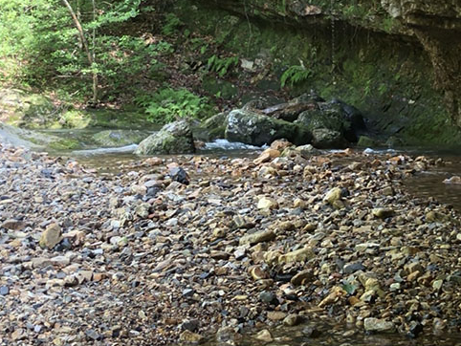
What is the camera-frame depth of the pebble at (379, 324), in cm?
460.2
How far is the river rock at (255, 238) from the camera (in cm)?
641.0
